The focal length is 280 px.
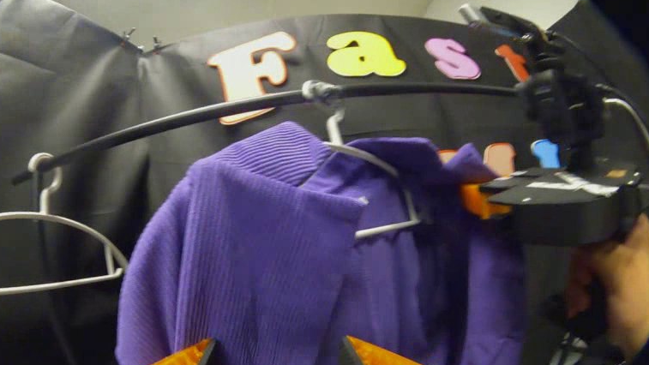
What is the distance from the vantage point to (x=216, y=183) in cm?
13.0

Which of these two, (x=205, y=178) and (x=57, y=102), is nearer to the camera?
(x=205, y=178)

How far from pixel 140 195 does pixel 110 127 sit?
0.716 feet

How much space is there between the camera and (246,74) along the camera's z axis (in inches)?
27.81

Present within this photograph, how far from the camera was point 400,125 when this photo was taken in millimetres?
676

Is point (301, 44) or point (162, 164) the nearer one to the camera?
point (162, 164)

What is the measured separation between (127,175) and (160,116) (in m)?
0.264

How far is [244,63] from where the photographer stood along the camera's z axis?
0.714 meters

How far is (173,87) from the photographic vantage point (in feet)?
2.346

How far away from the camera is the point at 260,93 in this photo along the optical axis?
693 mm

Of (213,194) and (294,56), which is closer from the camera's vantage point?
(213,194)

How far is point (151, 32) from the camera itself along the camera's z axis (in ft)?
2.515

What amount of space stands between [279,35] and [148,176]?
0.598 metres

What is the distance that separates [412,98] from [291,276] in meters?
0.704

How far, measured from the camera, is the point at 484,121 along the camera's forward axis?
69.2 cm

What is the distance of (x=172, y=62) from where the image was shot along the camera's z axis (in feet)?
2.466

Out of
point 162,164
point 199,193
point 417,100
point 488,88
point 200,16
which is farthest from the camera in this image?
point 200,16

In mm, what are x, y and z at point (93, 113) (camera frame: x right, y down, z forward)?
(-525, -214, 460)

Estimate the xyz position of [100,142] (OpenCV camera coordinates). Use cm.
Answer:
(-23.9, -6.1, 22.5)

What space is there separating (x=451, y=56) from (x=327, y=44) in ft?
1.380

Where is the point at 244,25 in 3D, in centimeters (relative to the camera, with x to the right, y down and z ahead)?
(-24.6, -65.5, 80.6)

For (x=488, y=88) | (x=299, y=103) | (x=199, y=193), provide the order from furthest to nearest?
(x=488, y=88) > (x=299, y=103) > (x=199, y=193)

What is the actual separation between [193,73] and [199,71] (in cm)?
2.1
